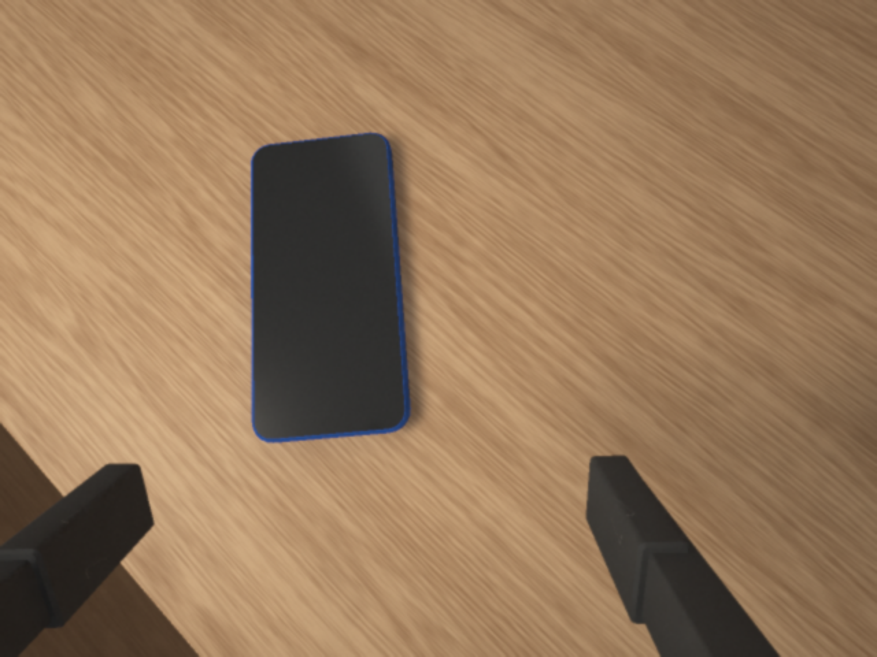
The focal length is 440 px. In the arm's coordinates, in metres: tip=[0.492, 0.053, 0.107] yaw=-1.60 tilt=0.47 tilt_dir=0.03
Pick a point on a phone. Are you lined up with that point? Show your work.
Phone: pixel (326, 290)
Where the gripper would land: (424, 445)
Gap right in the image ≈ -0.047 m
Gap up in the image ≈ 0.077 m
Image right, in the arm's axes = (cos(yaw), sin(yaw)) = (cos(-1.60), sin(-1.60)) = (-0.029, -1.000)
Image up, in the arm's axes = (-sin(yaw), cos(yaw)) = (1.000, -0.029)
Move = gap right * image right + gap up * image up = -0.047 * (-0.029, -1.000) + 0.077 * (1.000, -0.029) = (0.078, 0.045) m
New position = tip + move = (0.492, 0.053) + (0.078, 0.045) = (0.570, 0.098) m
Distance to move = sqrt(0.078^2 + 0.045^2) = 0.090 m
Lined up (within 0.02 m)? 0.090 >= 0.02, so no
